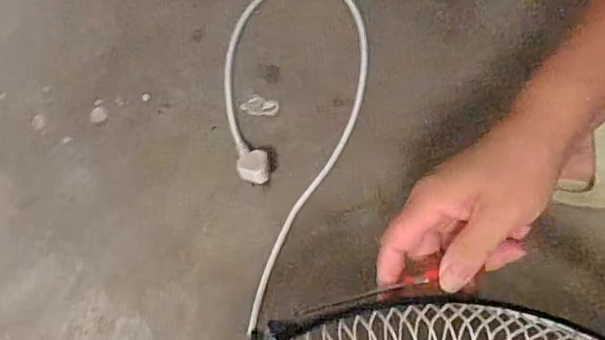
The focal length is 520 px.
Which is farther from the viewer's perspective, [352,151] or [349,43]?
[349,43]

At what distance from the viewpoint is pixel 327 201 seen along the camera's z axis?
515 millimetres

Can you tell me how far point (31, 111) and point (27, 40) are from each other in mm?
83

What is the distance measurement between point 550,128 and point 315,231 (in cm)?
25.4

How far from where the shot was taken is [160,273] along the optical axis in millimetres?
520

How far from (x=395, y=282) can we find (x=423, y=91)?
0.956 feet

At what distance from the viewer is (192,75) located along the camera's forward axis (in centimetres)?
55.4

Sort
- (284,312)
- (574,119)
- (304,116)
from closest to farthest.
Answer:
(574,119), (284,312), (304,116)

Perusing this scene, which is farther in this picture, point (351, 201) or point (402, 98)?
point (402, 98)

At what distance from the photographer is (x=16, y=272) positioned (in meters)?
0.515

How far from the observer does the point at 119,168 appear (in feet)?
1.743

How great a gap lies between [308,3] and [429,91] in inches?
6.37

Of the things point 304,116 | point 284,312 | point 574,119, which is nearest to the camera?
point 574,119

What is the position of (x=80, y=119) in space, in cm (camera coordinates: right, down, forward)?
(-23.4, -5.3, 54.1)

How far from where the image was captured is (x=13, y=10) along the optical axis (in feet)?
1.871

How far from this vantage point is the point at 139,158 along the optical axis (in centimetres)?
53.3

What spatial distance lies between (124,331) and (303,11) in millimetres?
377

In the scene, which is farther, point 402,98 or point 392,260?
point 402,98

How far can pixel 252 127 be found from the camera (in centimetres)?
54.2

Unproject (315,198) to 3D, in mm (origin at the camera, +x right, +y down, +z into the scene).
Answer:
(13, 27, 513)

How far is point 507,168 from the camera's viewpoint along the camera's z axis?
1.024 feet

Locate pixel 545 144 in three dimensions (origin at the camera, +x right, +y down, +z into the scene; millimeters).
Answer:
(142, -15, 312)

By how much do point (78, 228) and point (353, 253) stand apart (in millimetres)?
277
